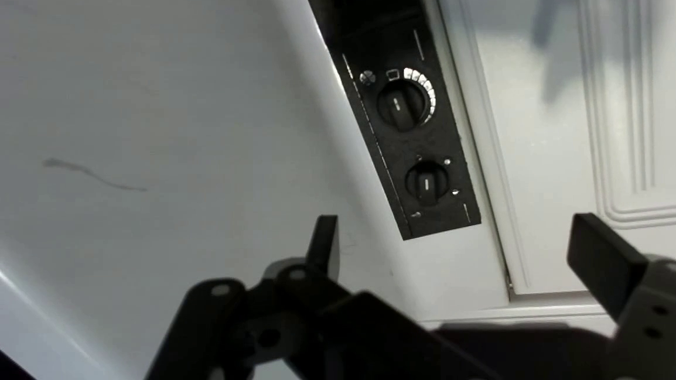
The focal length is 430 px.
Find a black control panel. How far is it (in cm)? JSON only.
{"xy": [409, 145], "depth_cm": 23.8}
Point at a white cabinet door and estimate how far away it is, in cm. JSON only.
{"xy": [544, 163], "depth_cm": 24.4}
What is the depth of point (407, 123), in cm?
22.6
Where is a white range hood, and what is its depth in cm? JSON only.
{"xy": [205, 123], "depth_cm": 17.5}
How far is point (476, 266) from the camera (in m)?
0.283
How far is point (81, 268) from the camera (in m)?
0.142
